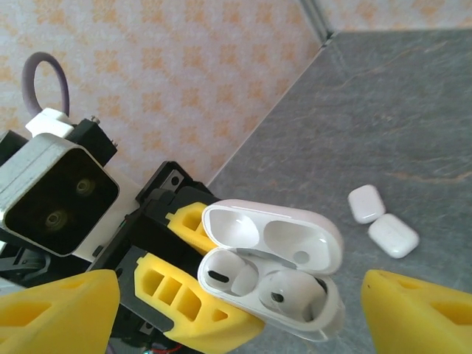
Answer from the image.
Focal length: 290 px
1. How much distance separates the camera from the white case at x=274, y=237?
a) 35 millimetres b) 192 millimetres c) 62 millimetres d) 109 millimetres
d
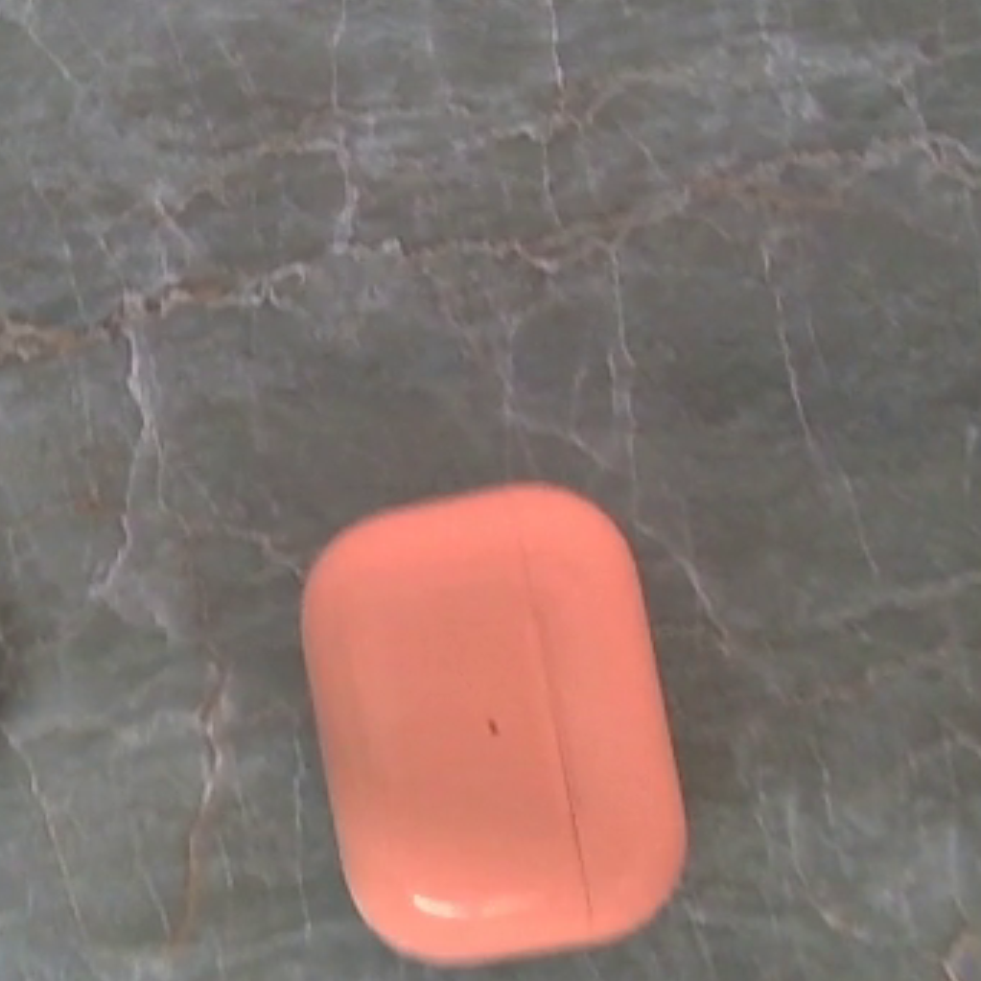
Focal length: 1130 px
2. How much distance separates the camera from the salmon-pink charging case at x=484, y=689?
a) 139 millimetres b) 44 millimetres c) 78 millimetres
a
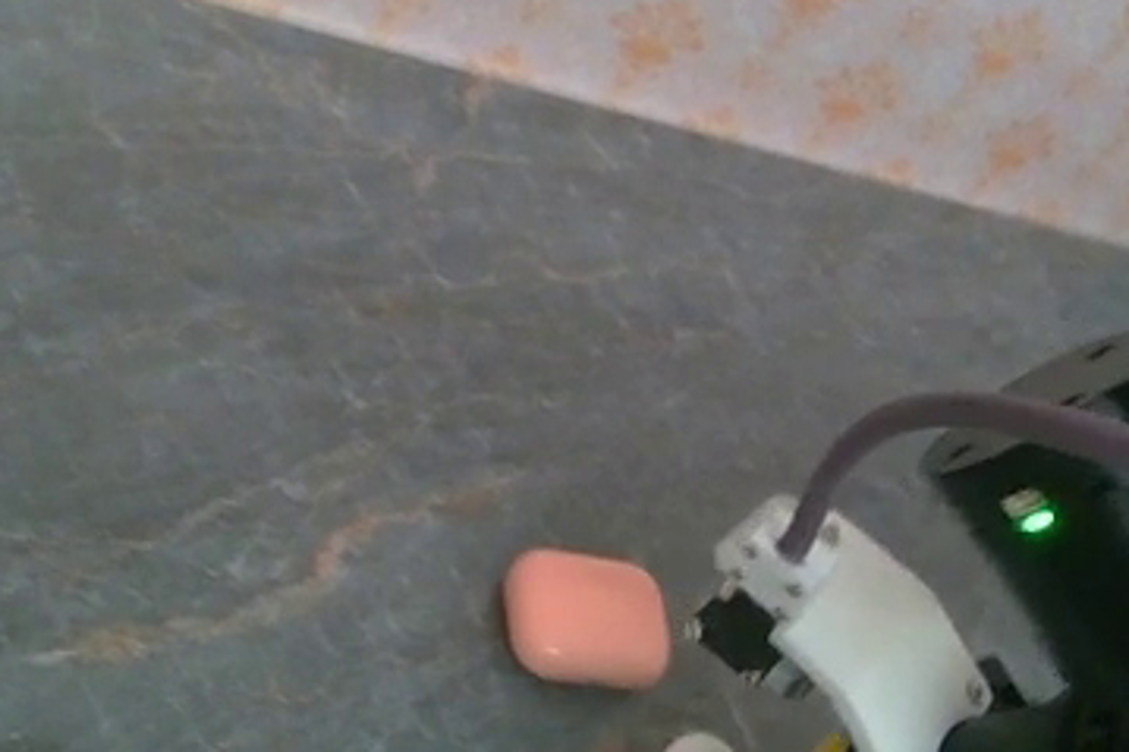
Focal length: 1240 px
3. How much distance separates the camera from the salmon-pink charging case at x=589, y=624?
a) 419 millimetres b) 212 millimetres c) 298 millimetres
a
